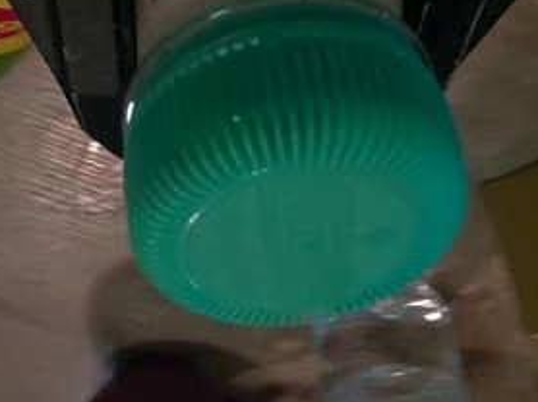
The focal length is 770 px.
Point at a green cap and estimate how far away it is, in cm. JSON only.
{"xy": [297, 172], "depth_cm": 6.2}
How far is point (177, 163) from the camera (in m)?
0.07
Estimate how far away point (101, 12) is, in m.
0.07
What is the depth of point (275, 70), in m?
0.06
